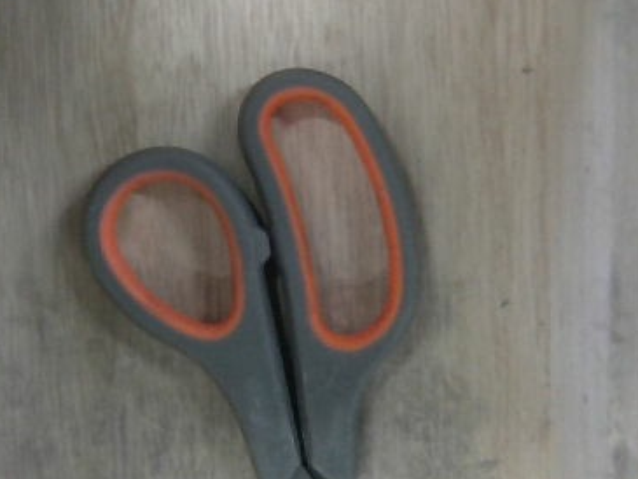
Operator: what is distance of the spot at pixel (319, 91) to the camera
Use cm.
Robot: Looks like 20 centimetres.
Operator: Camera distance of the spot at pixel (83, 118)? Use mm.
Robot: Estimated at 197 millimetres.
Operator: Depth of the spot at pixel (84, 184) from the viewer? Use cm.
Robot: The camera is 20 centimetres from the spot at pixel (84, 184).
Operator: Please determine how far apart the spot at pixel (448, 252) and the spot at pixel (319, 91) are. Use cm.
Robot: Roughly 5 centimetres.
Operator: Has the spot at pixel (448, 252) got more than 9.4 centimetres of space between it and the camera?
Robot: yep
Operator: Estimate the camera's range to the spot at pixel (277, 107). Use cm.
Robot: Estimated at 20 centimetres.
